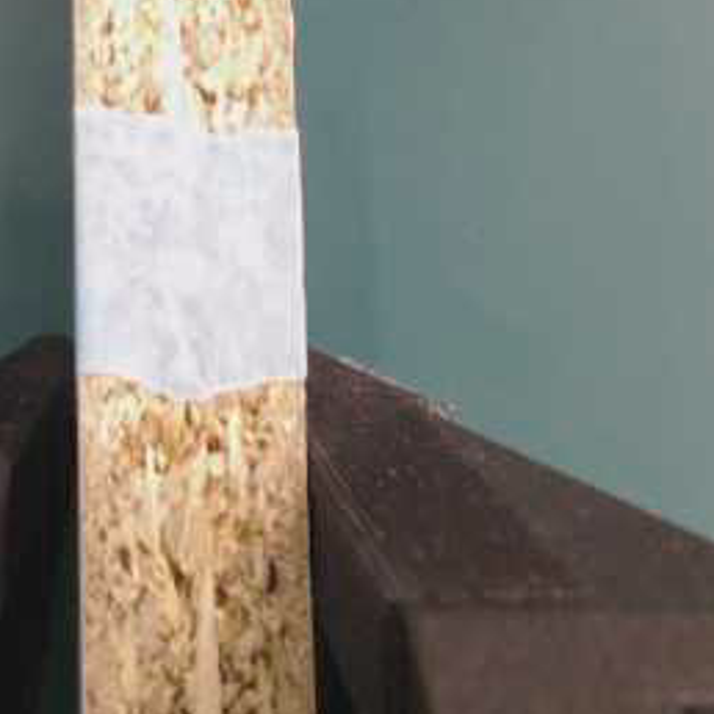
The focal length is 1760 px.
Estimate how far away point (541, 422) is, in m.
0.165
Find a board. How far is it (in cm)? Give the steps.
Pixel: (186, 1)
Opposite edges: (76, 297), (303, 295)
Size in pixels = √((303 - 76)² + (297 - 295)²) = 227 px
Physical size ≈ 1.6 cm
Distance = focal length · physical size / size in pixels = 1760 · 1.6 / 227 = 12.4 cm
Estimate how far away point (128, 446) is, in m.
0.122
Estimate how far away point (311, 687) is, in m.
0.120
